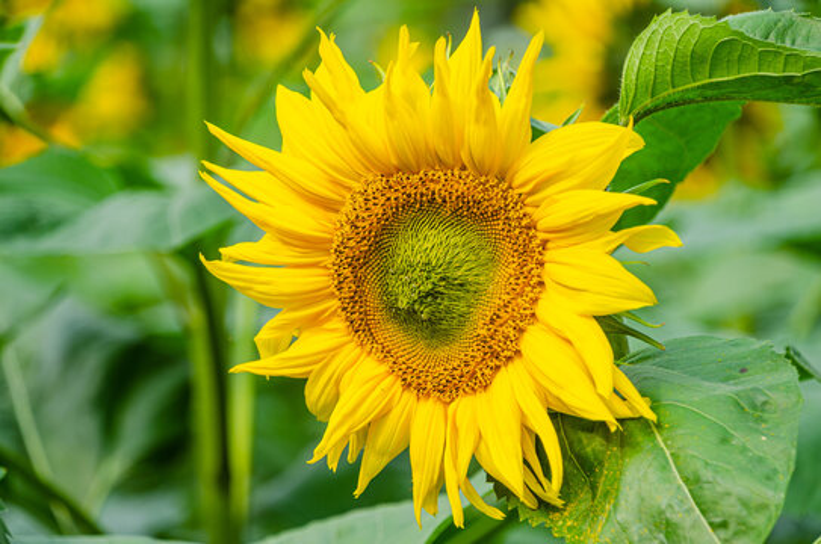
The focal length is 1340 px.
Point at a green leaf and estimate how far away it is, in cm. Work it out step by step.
Position in the image: (670, 153)
Edges: (617, 227), (717, 103)
Size in pixels = √((717 − 617)² + (227 − 103)²) = 159 px
Real size ≈ 6.7 cm
Distance = focal length × real size ÷ size in pixels = 1340 × 6.7 ÷ 159 = 56.5 cm
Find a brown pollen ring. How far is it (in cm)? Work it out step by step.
Position in the image: (437, 275)
Edges: (407, 176), (470, 390)
Size in pixels = √((470 − 407)² + (390 − 176)²) = 223 px
Real size ≈ 8.8 cm
Distance = focal length × real size ÷ size in pixels = 1340 × 8.8 ÷ 223 = 52.9 cm
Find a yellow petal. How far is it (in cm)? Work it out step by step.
Position in the image: (407, 111)
Edges: (402, 26), (413, 171)
Size in pixels = √((413 − 402)² + (171 − 26)²) = 145 px
Real size ≈ 5.4 cm
Distance = focal length × real size ÷ size in pixels = 1340 × 5.4 ÷ 145 = 49.9 cm
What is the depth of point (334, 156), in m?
0.52
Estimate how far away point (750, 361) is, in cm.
50.2
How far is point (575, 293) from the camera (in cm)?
48.5
